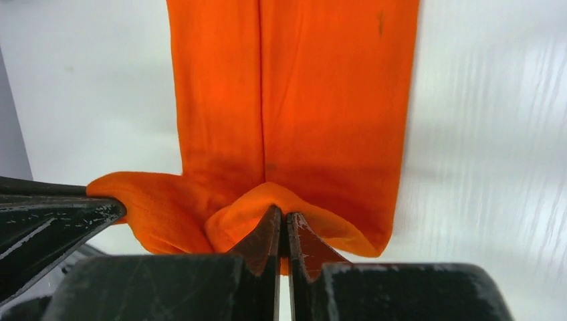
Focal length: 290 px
the surface at column 547, row 75 depth (from camera) (millimeters):
147
which farther the surface at column 307, row 176 or the surface at column 333, row 227:
surface at column 307, row 176
the surface at column 282, row 192 distance from lens (millimeters):
158
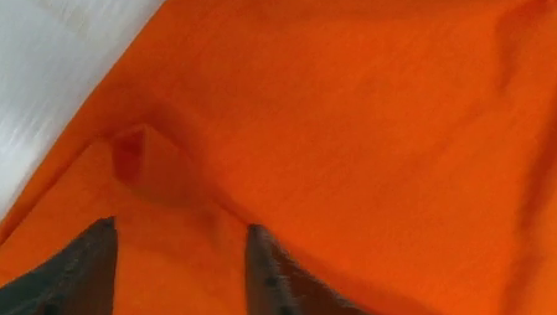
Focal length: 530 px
the surface at column 491, row 127 depth (from camera) (millimeters):
221
which farther the surface at column 429, row 128 or the surface at column 230, row 110:
surface at column 429, row 128
the surface at column 343, row 133 distance from lens (millimeters):
200
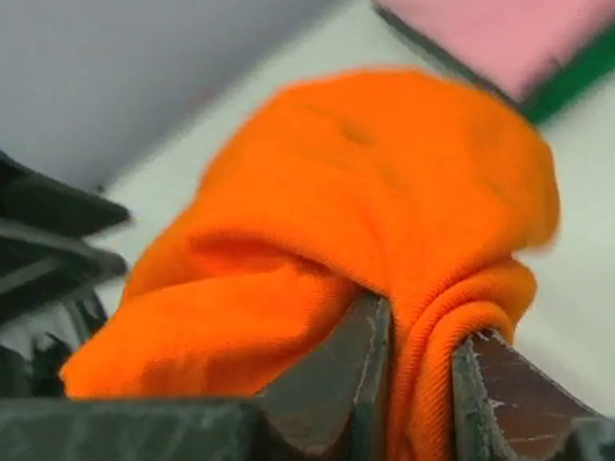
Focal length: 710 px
the surface at column 355, row 275 depth (from camera) (millimeters):
128
which farther the surface at column 25, row 107 or the surface at column 529, row 345:
surface at column 25, row 107
the surface at column 432, row 237 distance from lens (millimeters):
127
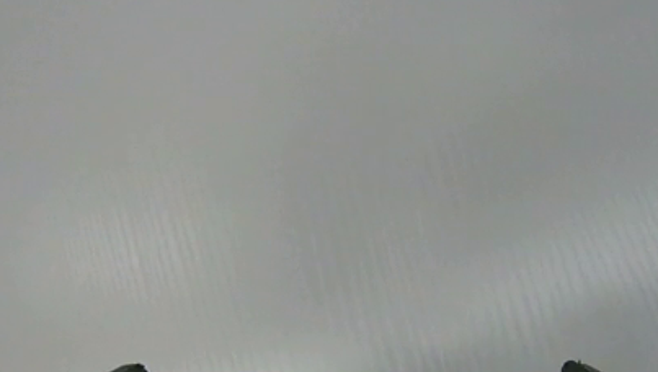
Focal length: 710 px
the surface at column 44, row 335 depth (from camera) (millimeters):
317
which farther the surface at column 95, row 217 or the surface at column 555, row 242:
surface at column 95, row 217
the surface at column 26, row 82 distance from lens (millimeters):
347
